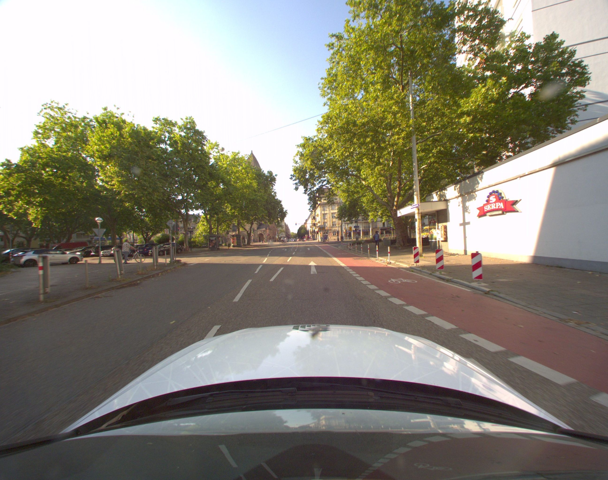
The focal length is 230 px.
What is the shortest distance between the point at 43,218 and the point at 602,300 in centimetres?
5851

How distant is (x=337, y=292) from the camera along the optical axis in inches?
242

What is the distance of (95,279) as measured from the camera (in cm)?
957

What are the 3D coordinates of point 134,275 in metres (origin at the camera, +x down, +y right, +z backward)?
(1.62, -7.79, -10.19)

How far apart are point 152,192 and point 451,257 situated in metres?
27.9

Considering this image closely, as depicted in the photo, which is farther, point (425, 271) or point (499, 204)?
point (499, 204)

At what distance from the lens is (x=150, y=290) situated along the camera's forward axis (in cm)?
711

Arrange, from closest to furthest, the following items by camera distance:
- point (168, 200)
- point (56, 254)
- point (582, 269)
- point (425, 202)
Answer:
point (582, 269), point (425, 202), point (56, 254), point (168, 200)

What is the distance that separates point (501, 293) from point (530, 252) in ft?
18.2

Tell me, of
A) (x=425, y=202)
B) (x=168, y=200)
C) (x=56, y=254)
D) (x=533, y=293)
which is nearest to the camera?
(x=533, y=293)

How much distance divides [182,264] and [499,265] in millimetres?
16736

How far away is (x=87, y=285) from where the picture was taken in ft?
24.9

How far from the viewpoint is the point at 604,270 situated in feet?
21.7

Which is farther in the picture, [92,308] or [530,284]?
[530,284]

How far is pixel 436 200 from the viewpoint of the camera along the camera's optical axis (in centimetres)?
1531

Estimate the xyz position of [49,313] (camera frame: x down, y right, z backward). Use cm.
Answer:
(167, -584, -513)

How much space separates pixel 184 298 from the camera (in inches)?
228

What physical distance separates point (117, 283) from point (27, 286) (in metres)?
3.46

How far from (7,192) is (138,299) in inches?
1514

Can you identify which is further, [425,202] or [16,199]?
[16,199]

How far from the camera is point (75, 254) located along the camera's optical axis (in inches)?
812

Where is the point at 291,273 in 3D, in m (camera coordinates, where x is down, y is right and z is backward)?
(1.43, -0.68, -9.46)

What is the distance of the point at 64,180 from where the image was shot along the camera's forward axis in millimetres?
29316
